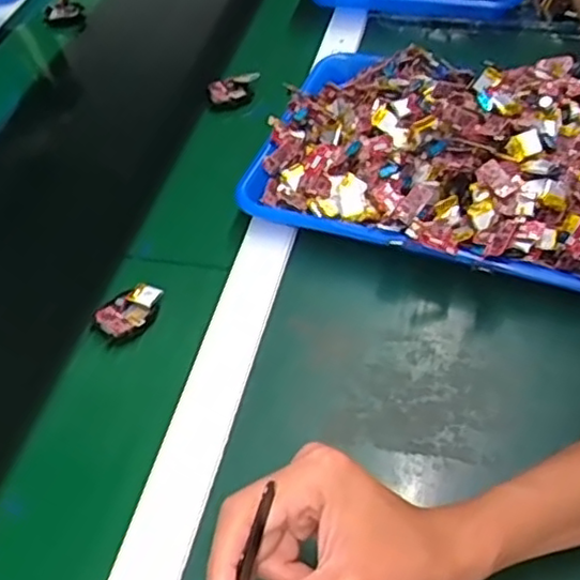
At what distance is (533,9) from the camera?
76.3 cm

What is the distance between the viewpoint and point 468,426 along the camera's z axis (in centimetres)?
45.9

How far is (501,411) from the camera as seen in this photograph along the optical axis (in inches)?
18.40

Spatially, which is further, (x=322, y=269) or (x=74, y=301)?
(x=74, y=301)

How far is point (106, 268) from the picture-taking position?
6.131 ft

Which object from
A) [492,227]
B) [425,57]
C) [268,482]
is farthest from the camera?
[425,57]

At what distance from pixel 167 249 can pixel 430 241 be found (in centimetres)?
48.1

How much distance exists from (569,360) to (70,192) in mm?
1477

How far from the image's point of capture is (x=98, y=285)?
188.0cm

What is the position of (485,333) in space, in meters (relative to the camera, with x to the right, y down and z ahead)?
(0.145, 0.032, 0.522)

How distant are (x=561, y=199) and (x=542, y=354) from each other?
11.2 centimetres

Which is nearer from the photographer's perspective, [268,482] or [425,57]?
[268,482]

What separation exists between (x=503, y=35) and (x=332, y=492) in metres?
0.619

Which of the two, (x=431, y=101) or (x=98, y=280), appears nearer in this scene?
(x=431, y=101)

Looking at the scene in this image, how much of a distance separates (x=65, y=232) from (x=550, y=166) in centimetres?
149.4

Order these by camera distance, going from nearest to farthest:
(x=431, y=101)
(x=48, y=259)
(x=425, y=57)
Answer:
1. (x=431, y=101)
2. (x=425, y=57)
3. (x=48, y=259)

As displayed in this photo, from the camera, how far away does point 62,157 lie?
168.4cm

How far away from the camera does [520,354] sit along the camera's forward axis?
0.508m

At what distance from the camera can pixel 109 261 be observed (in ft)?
6.127

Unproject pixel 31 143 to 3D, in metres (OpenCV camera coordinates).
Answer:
(-0.597, -0.337, 1.646)

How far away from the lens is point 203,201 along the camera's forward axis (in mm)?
846

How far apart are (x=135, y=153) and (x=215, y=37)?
426 mm

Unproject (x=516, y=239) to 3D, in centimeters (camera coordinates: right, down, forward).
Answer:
(16.1, -3.6, 50.3)
